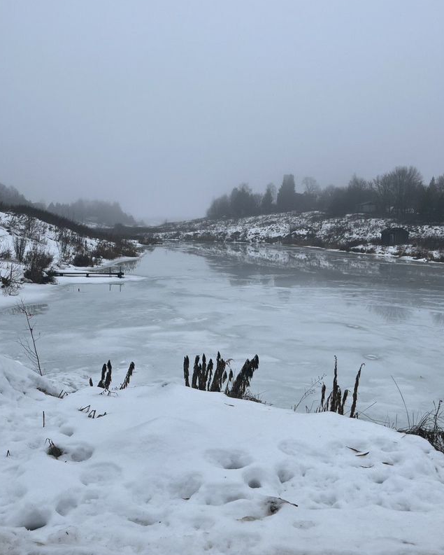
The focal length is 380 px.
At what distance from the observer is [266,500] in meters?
2.25

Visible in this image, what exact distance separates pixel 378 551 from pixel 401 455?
1.26 m

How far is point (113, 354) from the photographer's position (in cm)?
644

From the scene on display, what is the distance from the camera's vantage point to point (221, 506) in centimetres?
219

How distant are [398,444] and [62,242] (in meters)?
24.9

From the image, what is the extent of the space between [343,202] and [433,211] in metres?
23.2

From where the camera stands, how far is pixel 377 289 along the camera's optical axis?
1448cm

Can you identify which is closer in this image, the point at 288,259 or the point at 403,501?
the point at 403,501

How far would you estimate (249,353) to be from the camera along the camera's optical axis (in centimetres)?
660

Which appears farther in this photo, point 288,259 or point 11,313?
point 288,259

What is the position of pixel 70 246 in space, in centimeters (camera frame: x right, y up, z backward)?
(-1035, 217, -2601)

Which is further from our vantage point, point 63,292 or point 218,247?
point 218,247

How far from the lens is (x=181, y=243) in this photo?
210ft

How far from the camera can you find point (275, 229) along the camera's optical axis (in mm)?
74885

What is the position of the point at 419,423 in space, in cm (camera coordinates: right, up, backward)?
(219, -162, -413)

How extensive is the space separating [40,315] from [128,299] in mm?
2717

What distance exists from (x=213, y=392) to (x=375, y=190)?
8259 centimetres

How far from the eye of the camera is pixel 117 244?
34.6 m

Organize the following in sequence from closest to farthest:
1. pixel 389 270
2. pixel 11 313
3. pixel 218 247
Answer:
pixel 11 313, pixel 389 270, pixel 218 247

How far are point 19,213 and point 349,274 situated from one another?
2458 centimetres

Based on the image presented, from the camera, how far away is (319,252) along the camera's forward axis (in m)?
39.6

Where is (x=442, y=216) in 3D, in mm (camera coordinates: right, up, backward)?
(30641, 8456, -51102)

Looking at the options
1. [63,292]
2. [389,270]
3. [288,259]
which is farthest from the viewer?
[288,259]
